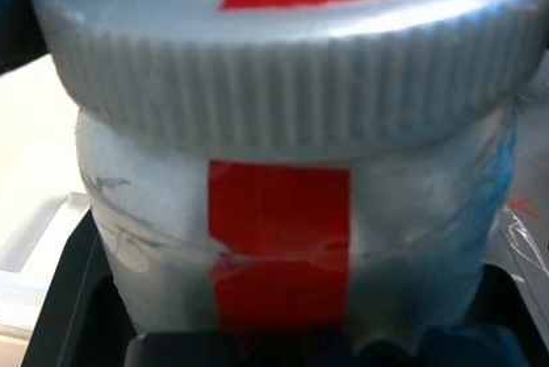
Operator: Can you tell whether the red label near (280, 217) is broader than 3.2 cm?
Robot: No
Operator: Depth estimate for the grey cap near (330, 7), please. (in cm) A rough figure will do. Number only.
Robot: 5
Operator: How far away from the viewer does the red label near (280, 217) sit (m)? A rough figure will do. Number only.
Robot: 0.06
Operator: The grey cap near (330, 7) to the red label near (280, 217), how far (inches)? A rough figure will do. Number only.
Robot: 1
